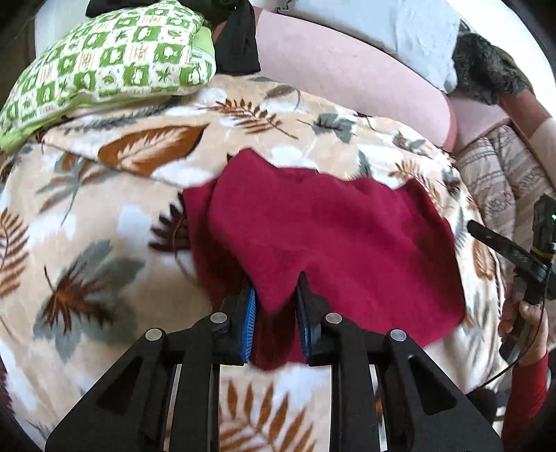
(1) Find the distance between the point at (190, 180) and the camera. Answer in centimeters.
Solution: Depth: 23.3 centimeters.
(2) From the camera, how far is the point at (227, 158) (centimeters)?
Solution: Estimated at 27.5 centimeters.
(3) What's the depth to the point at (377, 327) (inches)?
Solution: Estimated at 6.1 inches.
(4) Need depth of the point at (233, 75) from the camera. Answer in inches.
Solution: It's about 13.5 inches away.
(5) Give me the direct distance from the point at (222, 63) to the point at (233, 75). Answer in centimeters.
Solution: I'd say 3.6 centimeters.
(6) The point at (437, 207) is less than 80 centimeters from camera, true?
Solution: yes
